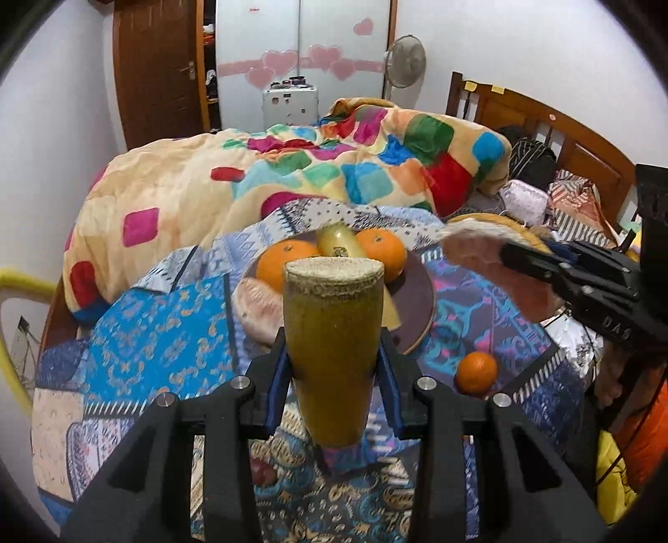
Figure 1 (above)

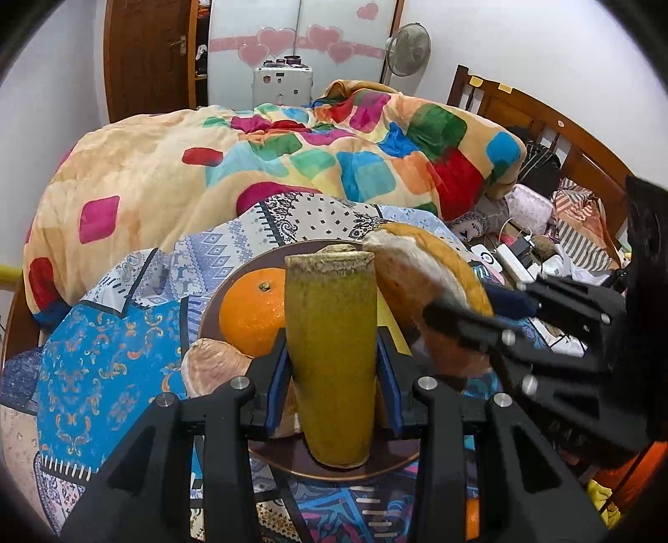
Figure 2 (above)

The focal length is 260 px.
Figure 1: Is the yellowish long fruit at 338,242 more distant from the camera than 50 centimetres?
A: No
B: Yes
A
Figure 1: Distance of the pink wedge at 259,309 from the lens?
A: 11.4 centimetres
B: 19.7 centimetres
B
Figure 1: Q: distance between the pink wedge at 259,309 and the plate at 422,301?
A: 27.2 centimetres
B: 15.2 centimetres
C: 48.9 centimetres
B
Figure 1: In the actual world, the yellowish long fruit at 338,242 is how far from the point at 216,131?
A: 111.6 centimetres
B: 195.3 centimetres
B
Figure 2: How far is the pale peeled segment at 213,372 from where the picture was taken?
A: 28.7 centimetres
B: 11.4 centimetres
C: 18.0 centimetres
B
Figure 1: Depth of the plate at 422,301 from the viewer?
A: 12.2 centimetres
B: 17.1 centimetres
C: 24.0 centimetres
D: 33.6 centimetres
C
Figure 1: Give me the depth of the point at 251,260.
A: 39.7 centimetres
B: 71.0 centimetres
A
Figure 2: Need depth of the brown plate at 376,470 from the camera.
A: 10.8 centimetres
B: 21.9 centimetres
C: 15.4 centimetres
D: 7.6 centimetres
A
